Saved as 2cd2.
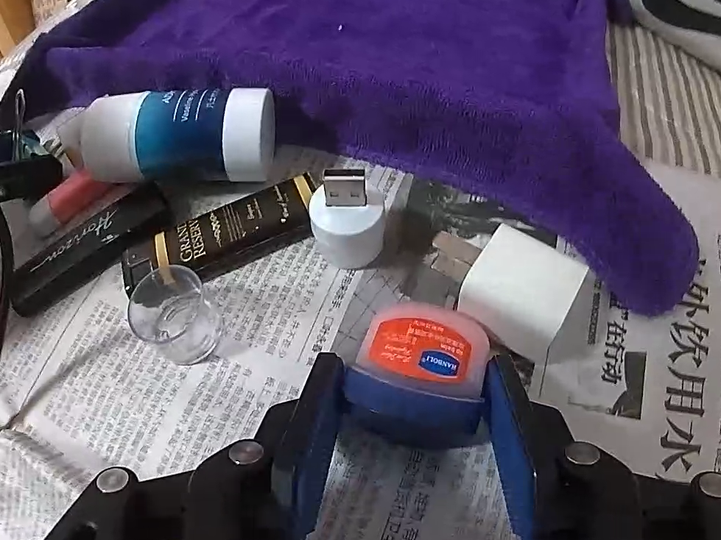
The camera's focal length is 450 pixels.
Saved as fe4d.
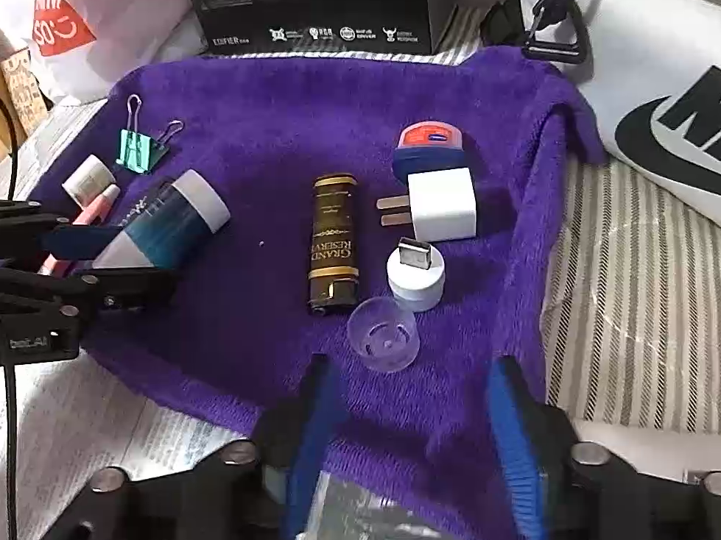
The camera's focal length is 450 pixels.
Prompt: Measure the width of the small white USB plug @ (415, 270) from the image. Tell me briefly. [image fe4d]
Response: Somewhere near 2.3 cm.

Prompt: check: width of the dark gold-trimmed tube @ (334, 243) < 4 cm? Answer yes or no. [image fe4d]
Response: Yes.

